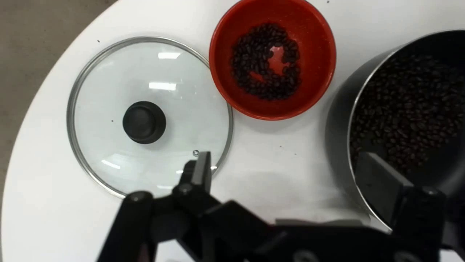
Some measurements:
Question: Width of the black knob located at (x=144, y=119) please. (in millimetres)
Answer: 55 mm

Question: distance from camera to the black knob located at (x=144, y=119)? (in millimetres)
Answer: 347 mm

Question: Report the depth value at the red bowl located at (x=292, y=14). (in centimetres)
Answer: 35.1 cm

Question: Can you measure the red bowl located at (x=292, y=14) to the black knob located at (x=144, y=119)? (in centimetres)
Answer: 23.9 cm

